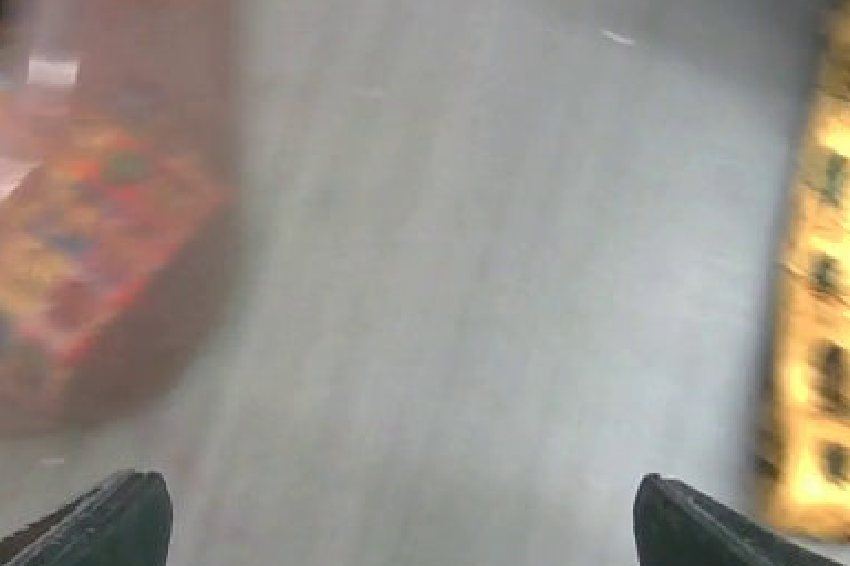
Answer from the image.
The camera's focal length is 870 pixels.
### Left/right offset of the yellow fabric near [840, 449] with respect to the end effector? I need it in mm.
121 to the right

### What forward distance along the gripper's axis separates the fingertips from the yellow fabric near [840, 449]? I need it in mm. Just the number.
59

